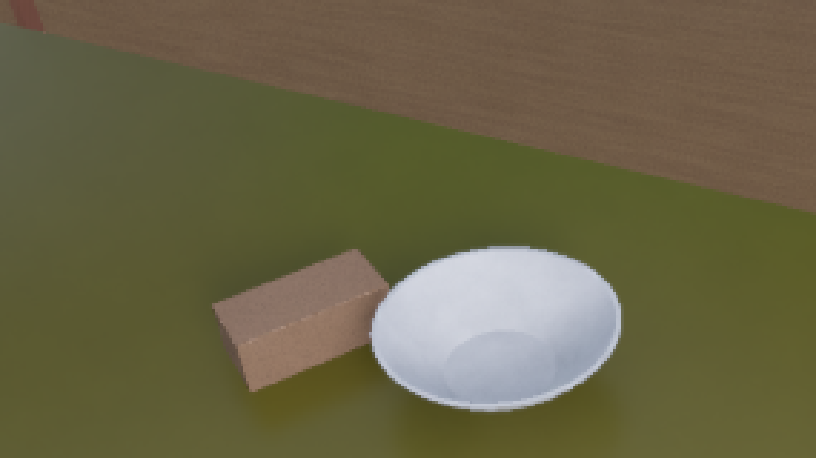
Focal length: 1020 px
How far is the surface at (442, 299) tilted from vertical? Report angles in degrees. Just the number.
44
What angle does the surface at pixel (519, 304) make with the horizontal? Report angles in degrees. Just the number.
44
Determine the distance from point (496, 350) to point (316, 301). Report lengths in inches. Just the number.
5
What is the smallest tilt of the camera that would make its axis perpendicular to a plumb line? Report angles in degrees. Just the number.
34
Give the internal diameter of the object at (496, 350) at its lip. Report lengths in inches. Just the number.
7
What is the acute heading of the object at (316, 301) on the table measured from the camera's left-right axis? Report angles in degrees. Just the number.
27
